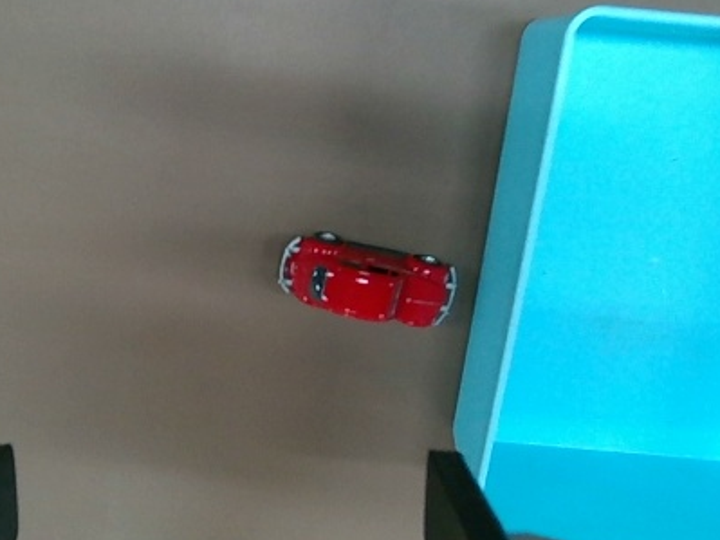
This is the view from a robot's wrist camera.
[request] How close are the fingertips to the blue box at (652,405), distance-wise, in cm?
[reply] 44 cm.
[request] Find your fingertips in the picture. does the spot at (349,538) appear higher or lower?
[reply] Lower.
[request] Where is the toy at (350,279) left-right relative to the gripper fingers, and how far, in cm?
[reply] 6 cm to the right.
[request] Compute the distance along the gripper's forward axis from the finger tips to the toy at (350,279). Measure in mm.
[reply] 281 mm.
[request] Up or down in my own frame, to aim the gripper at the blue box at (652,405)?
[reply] Down.
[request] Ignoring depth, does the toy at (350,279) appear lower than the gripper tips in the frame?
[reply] No.
